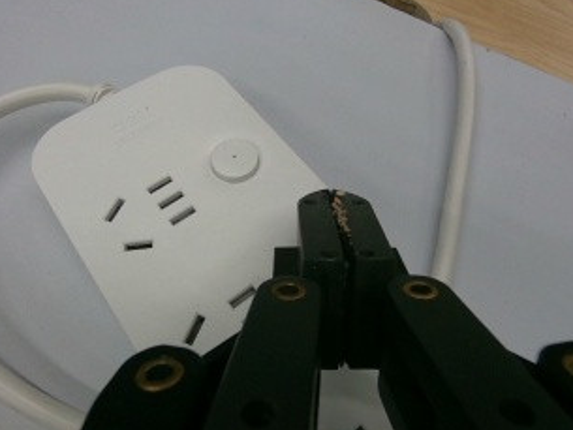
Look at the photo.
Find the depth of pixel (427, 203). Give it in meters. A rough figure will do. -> 0.16 m
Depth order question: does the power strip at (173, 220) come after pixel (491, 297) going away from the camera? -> no
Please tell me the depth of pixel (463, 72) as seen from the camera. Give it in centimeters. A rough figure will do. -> 17 cm
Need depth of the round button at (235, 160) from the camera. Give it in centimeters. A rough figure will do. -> 12 cm
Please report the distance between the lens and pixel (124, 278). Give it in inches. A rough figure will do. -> 4 in
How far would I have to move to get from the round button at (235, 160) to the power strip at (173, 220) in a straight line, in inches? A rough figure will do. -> 1 in
